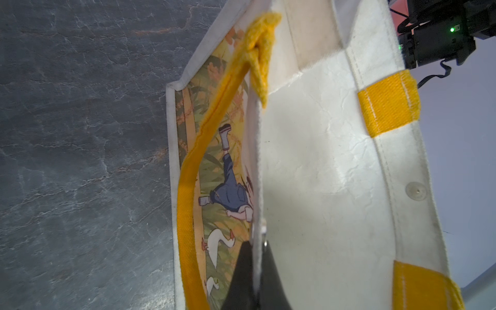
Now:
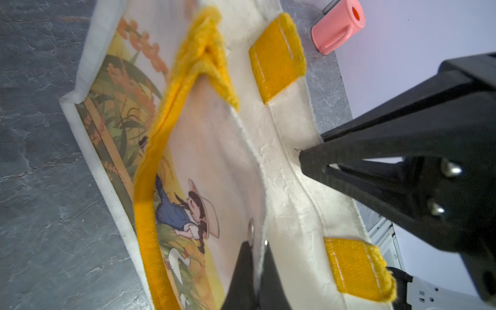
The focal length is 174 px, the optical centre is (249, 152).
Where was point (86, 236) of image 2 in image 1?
[149, 238]
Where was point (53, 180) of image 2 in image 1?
[125, 184]
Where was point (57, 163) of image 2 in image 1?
[128, 169]
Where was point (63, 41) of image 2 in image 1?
[135, 54]
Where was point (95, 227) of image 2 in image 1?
[157, 231]
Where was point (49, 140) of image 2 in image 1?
[122, 147]
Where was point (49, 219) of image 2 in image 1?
[121, 221]
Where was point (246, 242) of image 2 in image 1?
on the gripper
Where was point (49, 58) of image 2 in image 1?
[124, 71]
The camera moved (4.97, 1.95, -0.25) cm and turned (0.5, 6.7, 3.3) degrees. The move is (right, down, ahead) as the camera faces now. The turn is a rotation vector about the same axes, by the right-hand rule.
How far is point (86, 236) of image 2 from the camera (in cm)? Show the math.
Same point in image 1: (149, 238)
Lens distortion: small, but non-square pixels can throw off triangulation
Depth by eye ≈ 21.0 cm
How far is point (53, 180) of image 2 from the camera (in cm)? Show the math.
Same point in image 1: (125, 184)
Lens distortion: small
With the camera's turn undone = (125, 184) rotated by (-0.5, -6.7, -3.3) degrees = (93, 197)
Shift in x = 93 - 53 = 40 px
Pixels from centre = 93 - 249 = -156 px
Depth = (focal length × move right - pixels from centre × move ahead) / shift = (174 × 4.97 - (-156) × (-0.25)) / 40 = (864.78 - 39) / 40 = 825.78 / 40 = 20.6 cm
